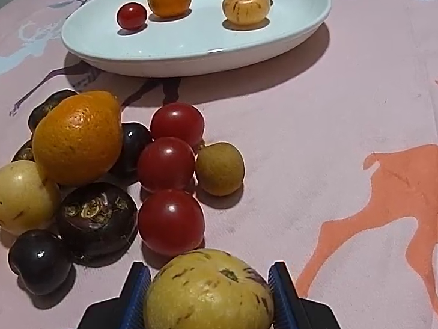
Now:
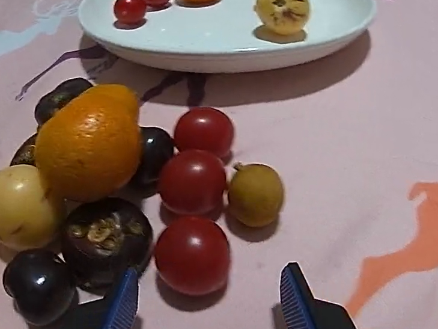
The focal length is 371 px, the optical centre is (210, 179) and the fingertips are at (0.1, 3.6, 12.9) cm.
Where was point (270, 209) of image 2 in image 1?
[231, 176]
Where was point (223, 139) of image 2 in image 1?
[194, 129]
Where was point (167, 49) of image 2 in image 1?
[143, 57]
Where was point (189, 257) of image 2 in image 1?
[167, 223]
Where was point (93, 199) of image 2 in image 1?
[84, 184]
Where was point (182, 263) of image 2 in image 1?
[162, 228]
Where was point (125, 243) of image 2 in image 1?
[113, 218]
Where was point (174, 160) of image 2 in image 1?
[150, 146]
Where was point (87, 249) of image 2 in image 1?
[80, 224]
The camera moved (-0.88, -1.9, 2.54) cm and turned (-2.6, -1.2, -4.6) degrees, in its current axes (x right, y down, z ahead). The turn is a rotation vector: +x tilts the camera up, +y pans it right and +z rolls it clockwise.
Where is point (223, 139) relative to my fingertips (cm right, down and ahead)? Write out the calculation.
Match in image 1: (194, 129)
Lens distortion: small
With the camera's turn undone = (194, 129) rotated by (2.6, 1.2, 4.6) degrees = (206, 111)
Shift in y = 111 - 139 = -28 px
Pixels from centre = 111 - 179 = -68 px
Depth = (focal length · move down - pixels from centre · move ahead) / shift = (371 · (-1.9) - (-68) · 2.54) / (-28) = (-704.9 - (-172.72)) / (-28) = -532.18 / (-28) = 19.0 cm
Right of the camera = (x - centre x) · depth / focal length = (223 - 210) · 19.0 / 371 = 0.7 cm
Down from the camera = (y - centre y) · depth / focal length = (139 - 179) · 19.0 / 371 = -2.0 cm
From the fingertips = (right, down, depth) - fingertips = (0.7, -2.0, 19.0) - (0.1, 3.6, 12.9) = (0.6, -5.6, 6.1) cm
Is that point where the fingertips would close? no
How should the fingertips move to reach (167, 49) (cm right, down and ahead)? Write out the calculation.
Match in image 1: (143, 57)
Lens distortion: too large to triangulate
Depth by eye ≈ 21.0 cm
Right of the camera ≈ -2.6 cm
Down from the camera ≈ -7.7 cm
From the fingertips = (right, down, depth) - fingertips = (-2.6, -7.7, 21.0) - (0.1, 3.6, 12.9) = (-2.7, -11.3, 8.1) cm
Is that point where the fingertips would close? no
